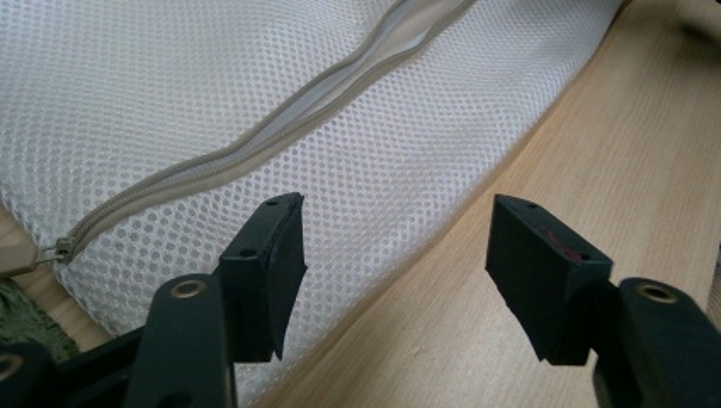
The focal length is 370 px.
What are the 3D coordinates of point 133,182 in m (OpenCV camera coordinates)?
(-0.082, -0.008, 0.133)

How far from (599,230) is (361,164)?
0.385 feet

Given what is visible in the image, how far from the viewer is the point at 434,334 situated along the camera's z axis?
5.40 inches

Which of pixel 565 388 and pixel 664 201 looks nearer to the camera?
pixel 565 388

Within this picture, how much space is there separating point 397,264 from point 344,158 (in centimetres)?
5.1

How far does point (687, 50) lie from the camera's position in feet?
0.869

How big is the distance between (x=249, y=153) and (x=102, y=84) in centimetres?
7.5

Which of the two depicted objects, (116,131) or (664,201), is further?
(664,201)

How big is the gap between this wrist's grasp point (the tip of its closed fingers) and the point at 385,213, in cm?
3.7

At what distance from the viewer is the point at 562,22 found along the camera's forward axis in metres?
0.235

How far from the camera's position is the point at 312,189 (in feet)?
0.484

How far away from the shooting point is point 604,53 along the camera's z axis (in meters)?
0.241

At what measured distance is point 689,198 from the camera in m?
0.195

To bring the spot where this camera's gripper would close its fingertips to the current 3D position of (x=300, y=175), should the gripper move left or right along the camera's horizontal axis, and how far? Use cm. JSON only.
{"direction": "left", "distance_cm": 3.4}

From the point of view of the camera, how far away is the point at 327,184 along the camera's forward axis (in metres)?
0.150

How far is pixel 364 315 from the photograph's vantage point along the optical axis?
13.5cm

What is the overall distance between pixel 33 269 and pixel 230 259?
0.099 m

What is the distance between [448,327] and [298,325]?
0.057 metres

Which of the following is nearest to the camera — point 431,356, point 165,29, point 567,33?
point 431,356

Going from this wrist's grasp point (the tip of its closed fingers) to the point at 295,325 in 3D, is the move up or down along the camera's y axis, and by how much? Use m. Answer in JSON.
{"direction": "down", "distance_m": 0.033}

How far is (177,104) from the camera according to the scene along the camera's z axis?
0.161 meters

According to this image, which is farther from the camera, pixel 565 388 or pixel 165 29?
pixel 165 29

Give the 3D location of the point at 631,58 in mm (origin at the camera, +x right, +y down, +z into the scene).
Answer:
(183, -97, 245)

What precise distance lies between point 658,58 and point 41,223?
0.357 meters

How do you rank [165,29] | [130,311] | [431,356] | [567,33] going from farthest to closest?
[567,33]
[165,29]
[431,356]
[130,311]

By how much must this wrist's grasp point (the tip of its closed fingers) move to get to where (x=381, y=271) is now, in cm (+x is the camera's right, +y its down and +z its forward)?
(-0.2, 1.8, 2.4)

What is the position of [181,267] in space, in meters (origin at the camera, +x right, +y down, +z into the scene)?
(-0.055, 0.020, 0.113)
